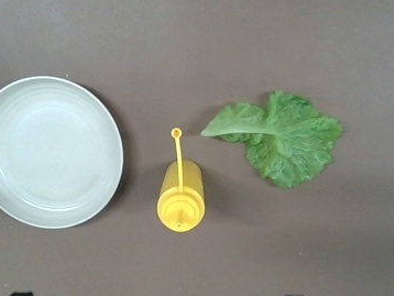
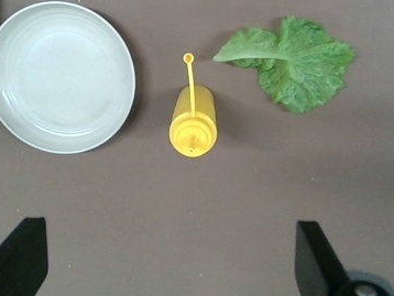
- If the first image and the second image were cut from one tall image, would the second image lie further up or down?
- down
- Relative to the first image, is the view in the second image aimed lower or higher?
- lower
